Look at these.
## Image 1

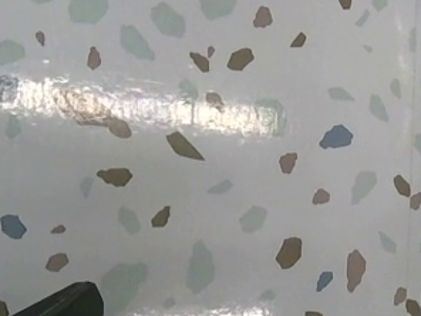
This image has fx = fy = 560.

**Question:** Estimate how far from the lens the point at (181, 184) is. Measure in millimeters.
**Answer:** Roughly 237 mm

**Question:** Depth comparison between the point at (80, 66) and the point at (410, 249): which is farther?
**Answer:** The point at (410, 249)

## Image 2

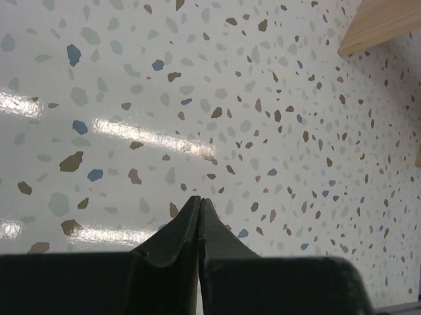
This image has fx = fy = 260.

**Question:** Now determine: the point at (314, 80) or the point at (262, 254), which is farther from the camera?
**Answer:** The point at (314, 80)

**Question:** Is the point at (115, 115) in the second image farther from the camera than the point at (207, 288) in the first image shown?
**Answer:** Yes

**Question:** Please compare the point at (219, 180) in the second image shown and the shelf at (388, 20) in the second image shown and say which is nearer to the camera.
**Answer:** The point at (219, 180) in the second image shown

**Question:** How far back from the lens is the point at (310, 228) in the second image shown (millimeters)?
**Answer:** Roughly 438 mm

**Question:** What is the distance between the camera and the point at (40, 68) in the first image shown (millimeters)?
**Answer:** Roughly 220 mm

